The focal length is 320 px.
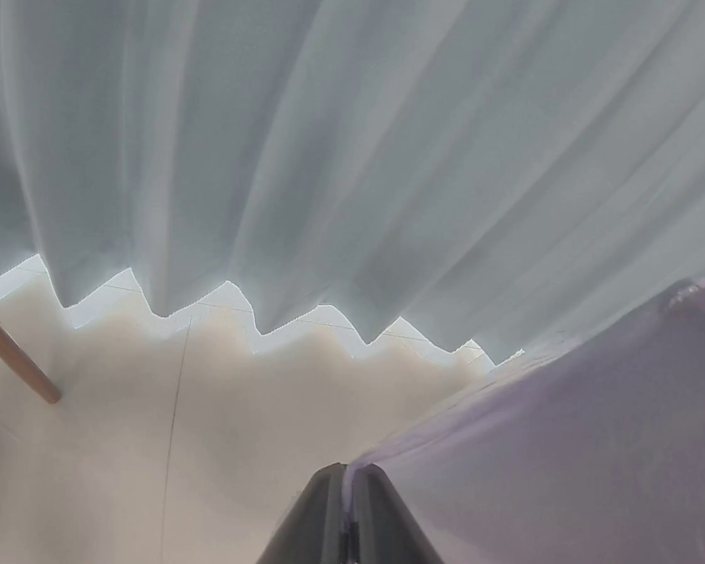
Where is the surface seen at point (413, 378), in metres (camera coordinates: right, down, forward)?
(0.140, 0.217, 0.710)

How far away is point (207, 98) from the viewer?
27.0cm

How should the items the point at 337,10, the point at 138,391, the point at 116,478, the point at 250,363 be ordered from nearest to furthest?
the point at 337,10, the point at 116,478, the point at 138,391, the point at 250,363

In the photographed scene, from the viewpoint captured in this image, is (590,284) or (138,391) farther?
(590,284)

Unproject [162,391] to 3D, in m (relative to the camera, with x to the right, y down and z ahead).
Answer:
(-0.305, 0.174, 0.455)

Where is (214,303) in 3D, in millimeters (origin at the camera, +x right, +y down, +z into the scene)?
(-268, 41, 599)

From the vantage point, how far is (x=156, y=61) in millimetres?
234

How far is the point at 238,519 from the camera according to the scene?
387mm

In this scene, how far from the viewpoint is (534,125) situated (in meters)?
0.352

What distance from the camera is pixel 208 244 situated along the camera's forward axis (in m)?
0.455

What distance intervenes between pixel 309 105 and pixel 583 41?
334mm

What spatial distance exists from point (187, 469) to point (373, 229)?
474 mm

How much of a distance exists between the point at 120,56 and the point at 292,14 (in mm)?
194

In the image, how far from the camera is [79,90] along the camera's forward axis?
248 mm

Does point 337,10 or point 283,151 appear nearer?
point 337,10

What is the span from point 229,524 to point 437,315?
573 millimetres

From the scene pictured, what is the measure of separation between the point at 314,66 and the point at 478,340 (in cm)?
73.2

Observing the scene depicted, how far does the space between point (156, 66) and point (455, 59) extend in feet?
0.961

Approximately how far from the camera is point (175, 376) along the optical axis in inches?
18.87

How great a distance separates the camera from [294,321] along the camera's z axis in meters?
0.657

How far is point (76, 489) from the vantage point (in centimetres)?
30.7

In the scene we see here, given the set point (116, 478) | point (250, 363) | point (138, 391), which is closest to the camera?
point (116, 478)

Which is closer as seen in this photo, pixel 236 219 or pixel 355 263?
pixel 236 219
